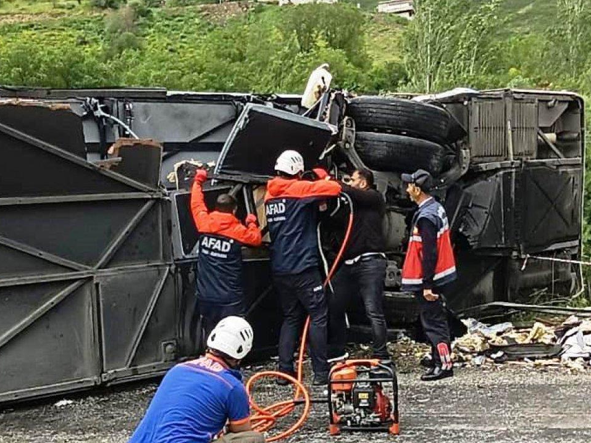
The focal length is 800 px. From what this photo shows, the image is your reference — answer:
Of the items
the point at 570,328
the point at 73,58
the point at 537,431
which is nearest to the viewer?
the point at 537,431

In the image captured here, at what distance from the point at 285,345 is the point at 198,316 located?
80 centimetres

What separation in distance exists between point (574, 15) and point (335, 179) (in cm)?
2592

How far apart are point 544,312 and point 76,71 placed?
25.9 m

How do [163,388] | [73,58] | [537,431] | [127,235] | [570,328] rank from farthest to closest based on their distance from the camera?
[73,58]
[570,328]
[127,235]
[537,431]
[163,388]

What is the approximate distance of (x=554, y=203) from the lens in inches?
349

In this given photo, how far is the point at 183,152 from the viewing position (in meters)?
7.77

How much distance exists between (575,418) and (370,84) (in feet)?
108

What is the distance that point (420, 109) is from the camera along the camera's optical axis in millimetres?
7598

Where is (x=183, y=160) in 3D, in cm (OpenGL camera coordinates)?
(-109, 59, -777)

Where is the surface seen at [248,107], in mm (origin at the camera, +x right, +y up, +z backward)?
(-388, 942, -6643)

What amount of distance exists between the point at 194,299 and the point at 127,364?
0.78 meters

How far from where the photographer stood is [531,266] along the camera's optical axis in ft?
28.8

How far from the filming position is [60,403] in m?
6.21

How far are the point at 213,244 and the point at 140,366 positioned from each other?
114 cm

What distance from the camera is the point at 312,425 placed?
5597 millimetres

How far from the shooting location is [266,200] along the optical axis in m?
6.54

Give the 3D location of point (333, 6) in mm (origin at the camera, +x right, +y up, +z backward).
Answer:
(2343, 13166, -49142)

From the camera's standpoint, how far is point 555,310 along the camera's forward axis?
28.0 ft

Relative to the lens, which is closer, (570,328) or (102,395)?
(102,395)

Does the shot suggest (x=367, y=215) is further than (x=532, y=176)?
No

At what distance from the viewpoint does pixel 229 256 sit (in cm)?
640

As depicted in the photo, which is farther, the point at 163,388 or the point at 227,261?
the point at 227,261
